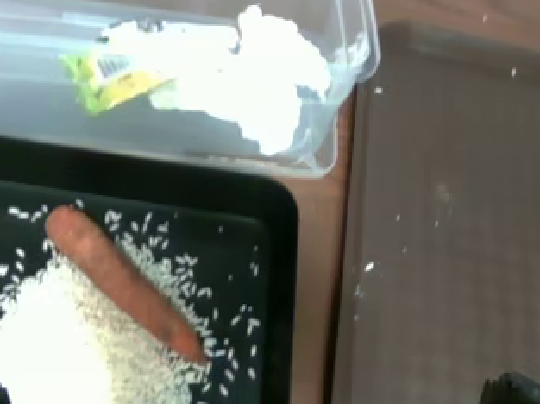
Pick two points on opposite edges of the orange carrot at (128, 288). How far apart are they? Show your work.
True span ≈ 12.4 cm
Edges: (51, 212), (203, 363)
Span in the image = √((203 − 51)² + (363 − 212)²) = 214 px
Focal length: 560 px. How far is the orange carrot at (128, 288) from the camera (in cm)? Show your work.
Distance from the camera = focal length × true span / span in the image = 560 × 12.4 / 214 = 32.4 cm
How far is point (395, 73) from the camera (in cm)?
46.6
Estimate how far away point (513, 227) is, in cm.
40.5
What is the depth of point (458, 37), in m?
0.489
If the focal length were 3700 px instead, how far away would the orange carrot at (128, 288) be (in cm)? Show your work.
Distance from the camera = focal length × true span / span in the image = 3700 × 12.4 / 214 = 214.4 cm
